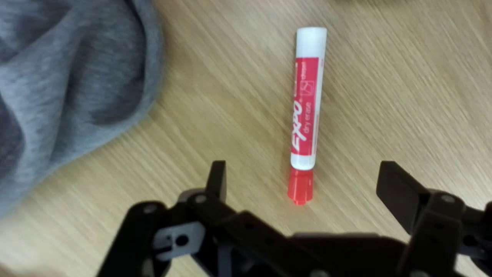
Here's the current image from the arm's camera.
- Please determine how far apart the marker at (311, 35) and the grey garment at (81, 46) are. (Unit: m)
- 0.124 m.
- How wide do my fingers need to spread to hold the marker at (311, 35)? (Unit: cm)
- 1.6 cm.
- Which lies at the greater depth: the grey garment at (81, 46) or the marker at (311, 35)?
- The marker.
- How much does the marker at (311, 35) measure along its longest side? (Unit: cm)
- 11.9 cm.
